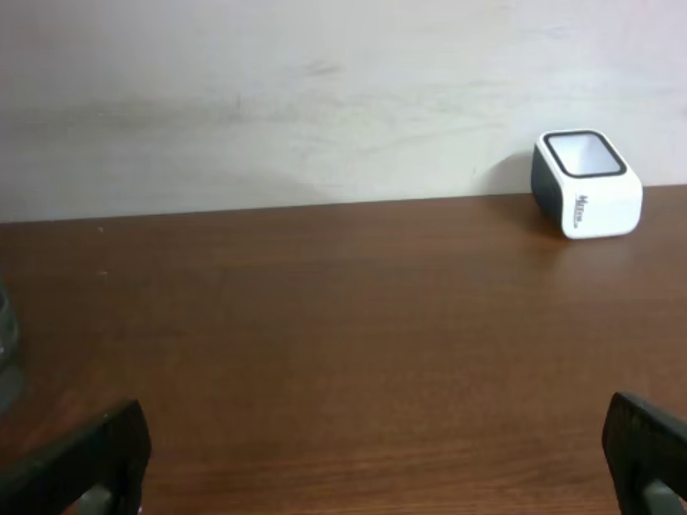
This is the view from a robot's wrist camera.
**Question:** Could you figure out which of the spot at [221, 356] and the spot at [219, 477] is farther away?
**Answer:** The spot at [221, 356].

**Question:** Could you figure out which of the spot at [421, 321] and the spot at [324, 62] is farther away?
**Answer:** The spot at [324, 62].

**Question:** Could you figure out which of the spot at [45, 183] and the spot at [498, 404] is farther away?
**Answer:** The spot at [45, 183].

**Question:** How far into the scene is the spot at [75, 205], counting from the camera?
**Answer:** 65.5 centimeters.

**Question:** Can you estimate how far the spot at [498, 404] is from the spot at [324, 62]?
**Answer:** 42.9 centimeters.

**Question:** Give me the direct distance from the spot at [221, 356] to the spot at [75, 205].
**Answer:** 41.1 centimeters.

**Question:** I'm wondering how far the spot at [45, 183] is from the spot at [421, 321].
**Answer:** 54.4 centimeters.

